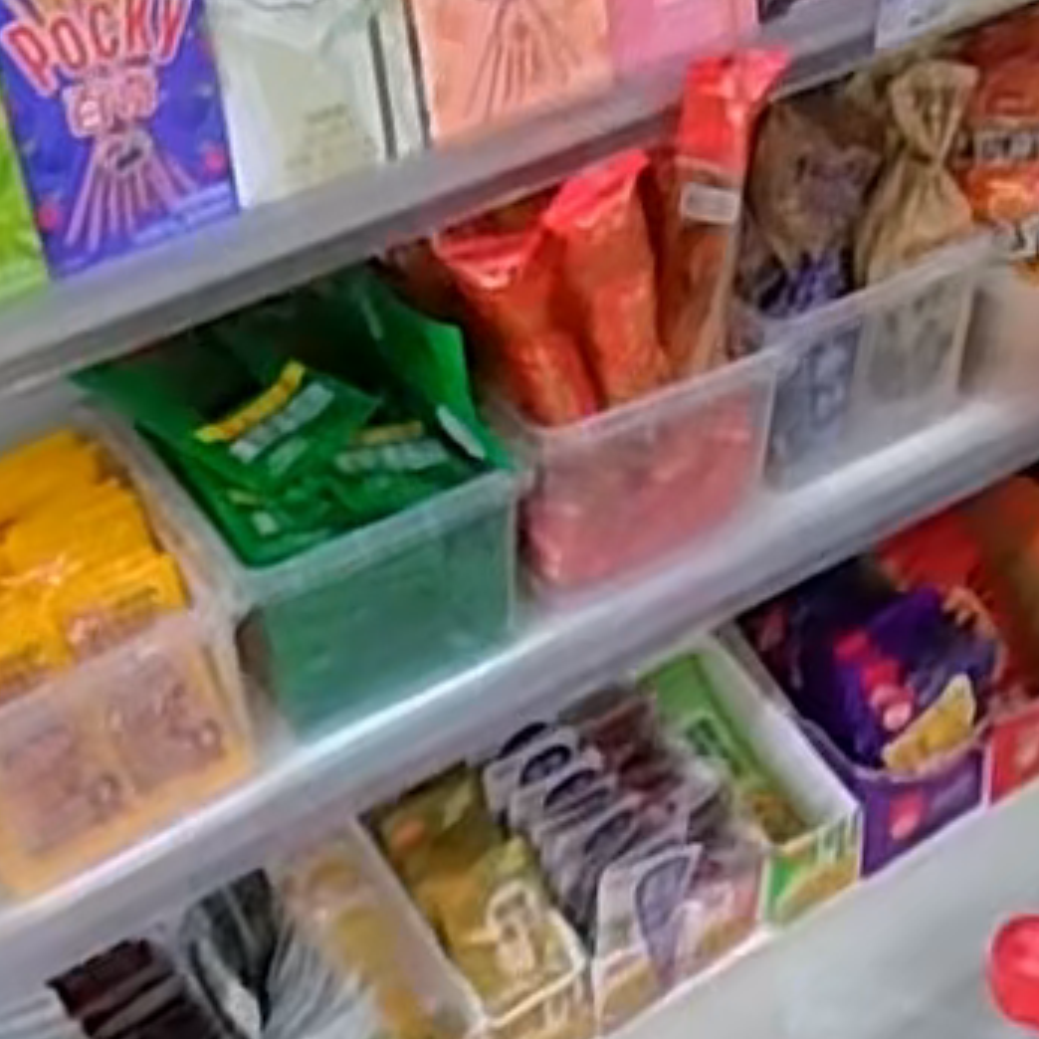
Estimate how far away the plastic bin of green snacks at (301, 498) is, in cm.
92.1
